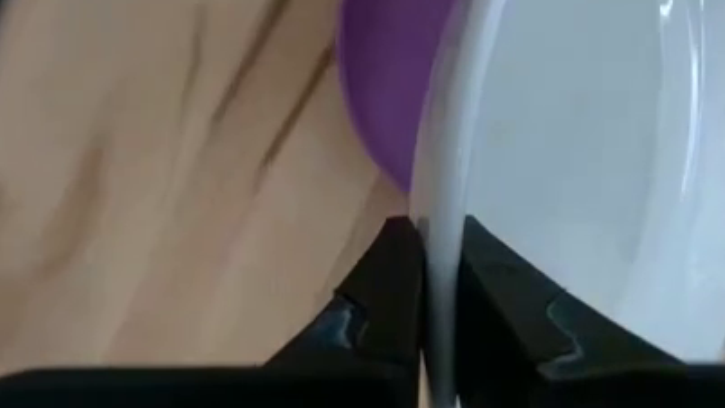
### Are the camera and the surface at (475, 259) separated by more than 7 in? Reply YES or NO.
NO

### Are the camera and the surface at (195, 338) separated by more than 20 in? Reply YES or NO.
NO

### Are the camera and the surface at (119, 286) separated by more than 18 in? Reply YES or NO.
NO

